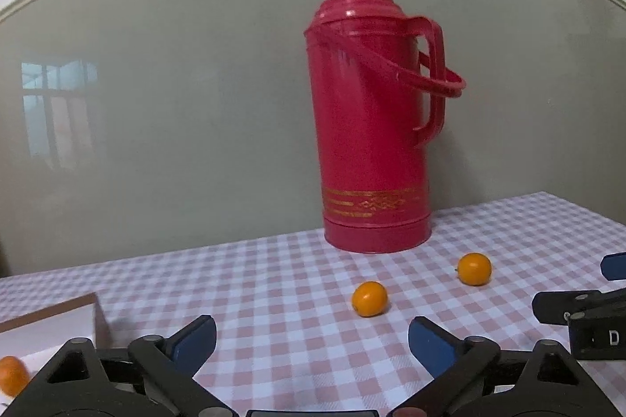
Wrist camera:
width check, the orange at pixel column 370, row 299 vs 1.6 centimetres: is it wider

yes

Quick one: depth of the tall red thermos jug at pixel column 368, row 85? A rough figure will do. Spell it out.

thirty-four centimetres

the depth at the orange at pixel column 370, row 299? A rough figure will do. Spell it out.

twenty-eight centimetres

